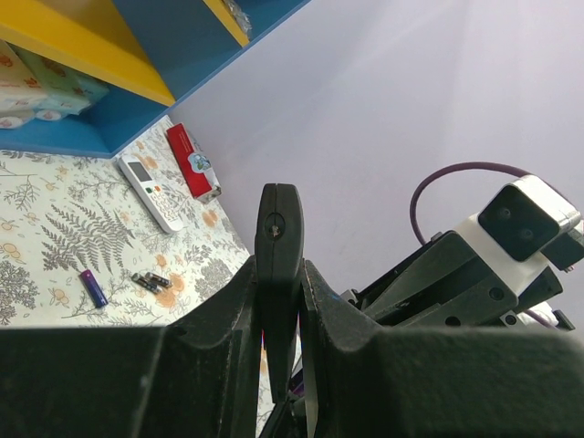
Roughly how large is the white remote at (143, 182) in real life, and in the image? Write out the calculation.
True size ≈ 14.1 cm
Edges: (125, 156), (176, 231)
Apparent size = √((176 − 125)² + (231 − 156)²) = 91 px
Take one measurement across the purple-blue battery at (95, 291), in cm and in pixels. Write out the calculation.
True size ≈ 4.3 cm
Edges: (84, 271), (103, 306)
Apparent size = √((103 − 84)² + (306 − 271)²) = 40 px
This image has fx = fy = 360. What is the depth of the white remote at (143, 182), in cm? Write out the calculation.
Depth = focal length × true size ÷ apparent size = 360 × 14.1 ÷ 91 = 55.8 cm
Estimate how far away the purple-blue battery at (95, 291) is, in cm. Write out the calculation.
Depth = focal length × true size ÷ apparent size = 360 × 4.3 ÷ 40 = 38.7 cm
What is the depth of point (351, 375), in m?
0.042
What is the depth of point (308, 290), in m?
0.103
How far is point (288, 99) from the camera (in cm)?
86.5
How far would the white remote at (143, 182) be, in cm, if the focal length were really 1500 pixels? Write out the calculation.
Depth = focal length × true size ÷ apparent size = 1500 × 14.1 ÷ 91 = 232.4 cm
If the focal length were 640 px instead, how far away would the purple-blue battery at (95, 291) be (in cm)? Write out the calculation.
Depth = focal length × true size ÷ apparent size = 640 × 4.3 ÷ 40 = 68.8 cm
